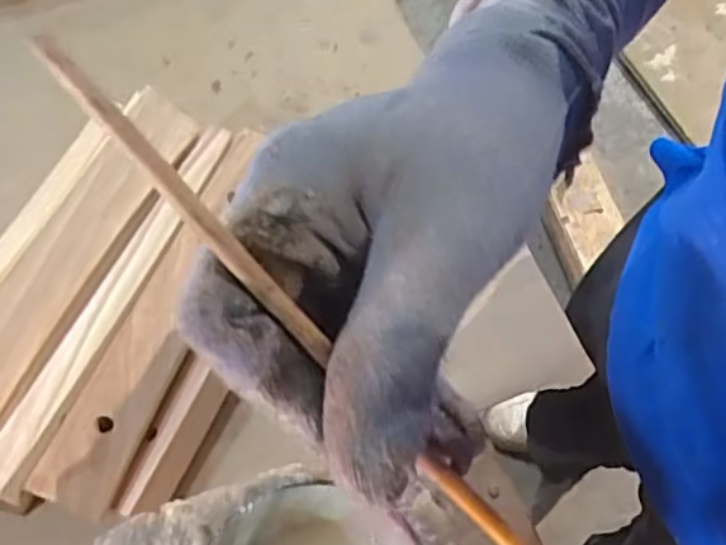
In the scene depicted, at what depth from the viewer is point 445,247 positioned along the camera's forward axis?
0.161 meters

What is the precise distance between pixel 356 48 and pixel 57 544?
1.363 ft

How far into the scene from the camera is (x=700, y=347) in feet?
0.955

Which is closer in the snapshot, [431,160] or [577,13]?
[431,160]

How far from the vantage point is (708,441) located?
0.296 meters

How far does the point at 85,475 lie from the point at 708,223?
354mm

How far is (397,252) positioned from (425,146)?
27mm

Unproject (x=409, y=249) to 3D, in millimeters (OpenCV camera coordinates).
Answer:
(11, -5, 163)

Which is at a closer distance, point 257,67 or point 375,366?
point 375,366

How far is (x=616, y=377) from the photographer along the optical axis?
430 millimetres

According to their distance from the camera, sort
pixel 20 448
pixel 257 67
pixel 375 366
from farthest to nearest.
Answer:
pixel 257 67 > pixel 20 448 > pixel 375 366

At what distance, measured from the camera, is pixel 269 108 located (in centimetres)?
58.6

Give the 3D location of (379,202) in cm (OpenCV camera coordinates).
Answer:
(0.5, -1.6, 16.7)

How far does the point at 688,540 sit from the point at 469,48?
0.928ft

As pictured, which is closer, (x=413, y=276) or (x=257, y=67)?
(x=413, y=276)

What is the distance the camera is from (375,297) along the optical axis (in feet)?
0.533

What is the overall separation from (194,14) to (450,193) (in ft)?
1.845

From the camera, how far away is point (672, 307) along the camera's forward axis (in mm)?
330

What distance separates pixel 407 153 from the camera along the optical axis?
0.553 ft

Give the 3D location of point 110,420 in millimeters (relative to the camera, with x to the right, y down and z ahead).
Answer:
(-140, 83, 448)

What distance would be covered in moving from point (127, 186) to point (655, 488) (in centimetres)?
36.0

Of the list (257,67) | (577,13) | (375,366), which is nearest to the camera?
(375,366)

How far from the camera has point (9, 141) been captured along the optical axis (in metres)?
0.629
